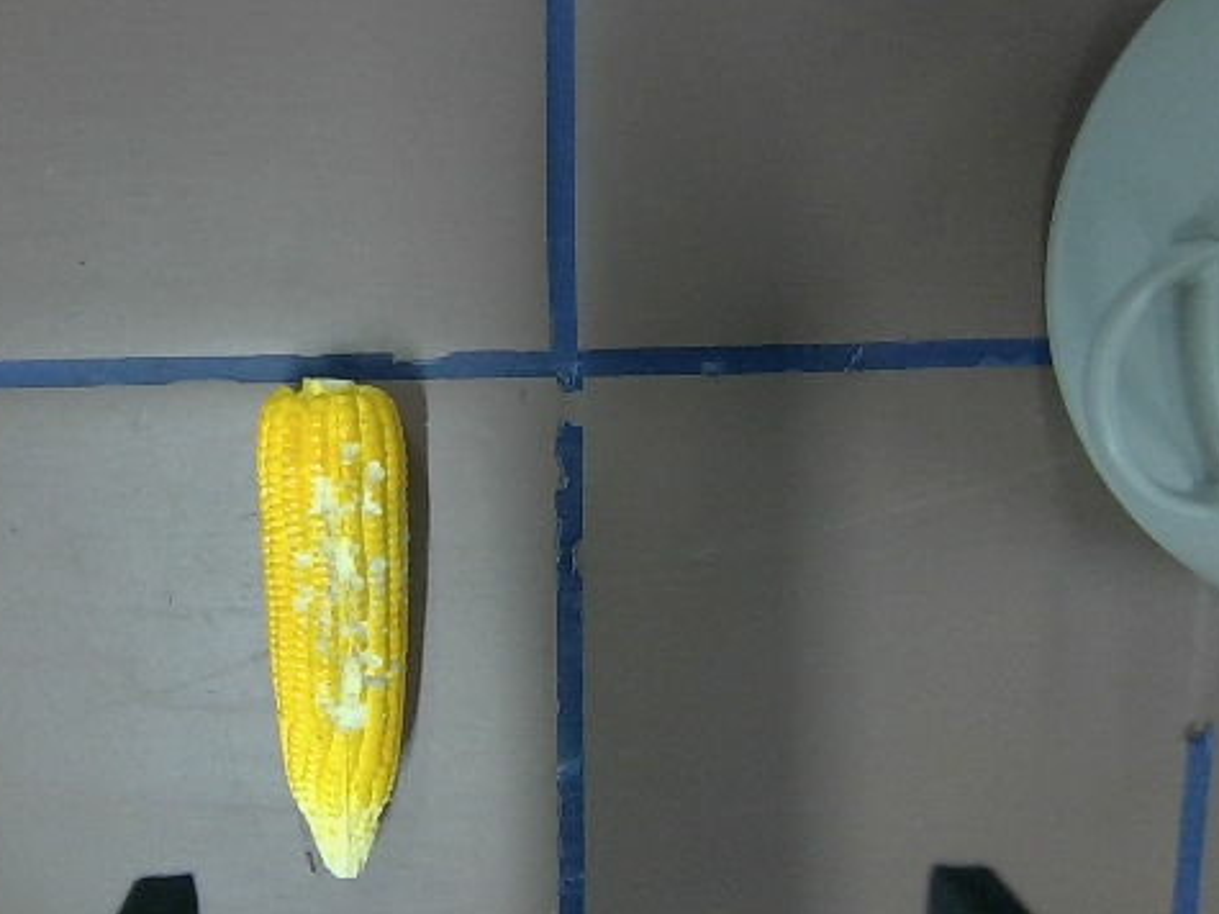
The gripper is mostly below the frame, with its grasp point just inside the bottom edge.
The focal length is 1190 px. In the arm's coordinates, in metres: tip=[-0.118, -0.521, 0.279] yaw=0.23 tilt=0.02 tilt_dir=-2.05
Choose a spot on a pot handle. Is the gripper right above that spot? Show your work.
Pot handle: at (1192, 263)
Where the gripper would land: (512, 525)
Offset right in the image ≈ 0.170 m
Offset up in the image ≈ 0.087 m
Image right, in the arm's axes = (cos(yaw), sin(yaw)) = (cos(0.23), sin(0.23)) = (0.974, 0.228)
Image up, in the arm's axes = (-sin(yaw), cos(yaw)) = (-0.228, 0.974)
Move = offset right * image right + offset up * image up = 0.170 * (0.974, 0.228) + 0.087 * (-0.228, 0.974) = (0.146, 0.123) m
Goal = tip + move = (-0.118, -0.521) + (0.146, 0.123) = (0.028, -0.398) m
Length of the move = sqrt(0.146^2 + 0.123^2) = 0.191 m
Lined up (within 0.02 m)? 0.191 >= 0.02, so no
